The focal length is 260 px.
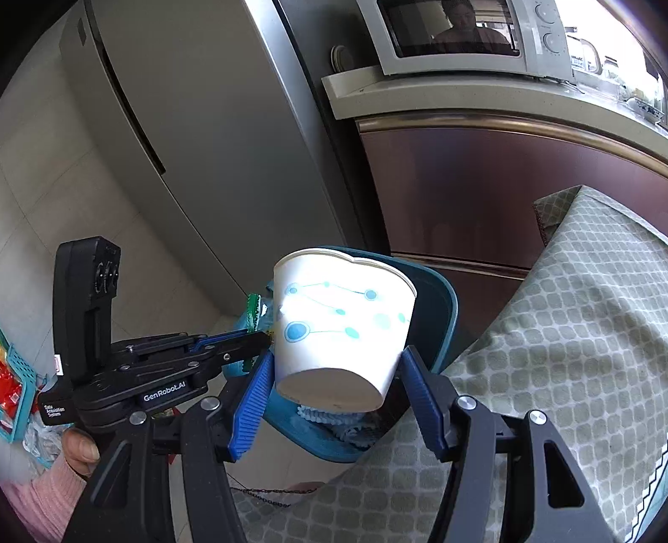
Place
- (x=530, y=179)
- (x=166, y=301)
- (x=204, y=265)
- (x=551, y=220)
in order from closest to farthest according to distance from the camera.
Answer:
(x=551, y=220) → (x=530, y=179) → (x=204, y=265) → (x=166, y=301)

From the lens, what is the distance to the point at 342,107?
0.384 m

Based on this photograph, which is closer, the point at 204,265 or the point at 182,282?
the point at 204,265

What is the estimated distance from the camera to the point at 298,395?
0.114 m

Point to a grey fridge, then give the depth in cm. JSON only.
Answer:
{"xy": [187, 123], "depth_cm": 41.9}

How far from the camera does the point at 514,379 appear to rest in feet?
0.318

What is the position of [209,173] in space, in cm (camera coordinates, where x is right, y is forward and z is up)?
(-28.4, 51.7, 23.0)

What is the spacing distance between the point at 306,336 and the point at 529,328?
11.9 cm

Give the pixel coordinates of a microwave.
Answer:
(461,31)

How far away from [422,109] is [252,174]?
33.4 centimetres

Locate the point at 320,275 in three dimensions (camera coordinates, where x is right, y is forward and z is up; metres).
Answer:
(-0.007, 0.132, -0.002)

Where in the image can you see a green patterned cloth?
(566, 335)

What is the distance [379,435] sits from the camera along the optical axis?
25.0 centimetres

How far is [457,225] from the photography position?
1.525 feet

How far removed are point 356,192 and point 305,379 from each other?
46.8 cm

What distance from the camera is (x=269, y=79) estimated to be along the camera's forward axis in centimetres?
30.3

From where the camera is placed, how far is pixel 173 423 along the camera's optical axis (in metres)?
0.064

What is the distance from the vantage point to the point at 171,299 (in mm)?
1079

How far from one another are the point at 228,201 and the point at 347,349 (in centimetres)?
56.6
